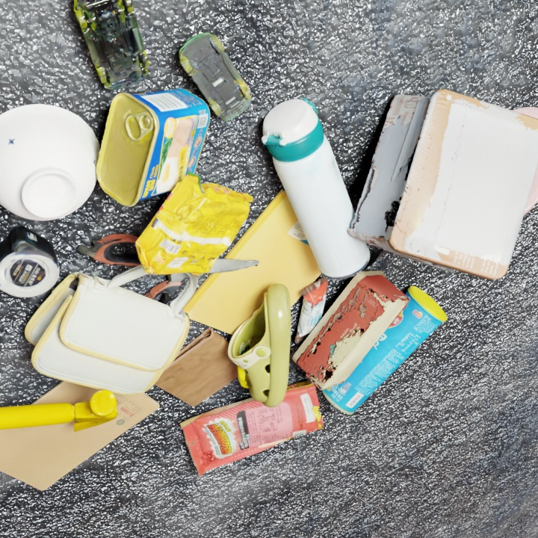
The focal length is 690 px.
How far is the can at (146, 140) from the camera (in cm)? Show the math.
Edges: (129, 93), (129, 206)
Physical span across the line of sight ≈ 10.8 cm
Apparent span = 206 - 93 = 113 px
Depth = focal length × physical span / apparent span = 690 × 10.8 / 113 = 65.9 cm
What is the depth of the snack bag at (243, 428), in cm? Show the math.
Edges: (188, 449), (317, 399)
Physical span across the line of sight ≈ 21.0 cm
Apparent span = √((317 - 188)² + (449 - 399)²) = 138 px
Depth = focal length × physical span / apparent span = 690 × 21.0 / 138 = 105.0 cm
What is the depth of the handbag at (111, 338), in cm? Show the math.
Edges: (24, 330), (188, 330)
Physical span across the line of sight ≈ 18.5 cm
Apparent span = 188 - 24 = 164 px
Depth = focal length × physical span / apparent span = 690 × 18.5 / 164 = 77.8 cm
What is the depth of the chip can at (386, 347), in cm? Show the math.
Edges: (433, 299), (330, 403)
Physical span across the line of sight ≈ 22.1 cm
Apparent span = √((433 - 330)² + (403 - 299)²) = 146 px
Depth = focal length × physical span / apparent span = 690 × 22.1 / 146 = 104.4 cm
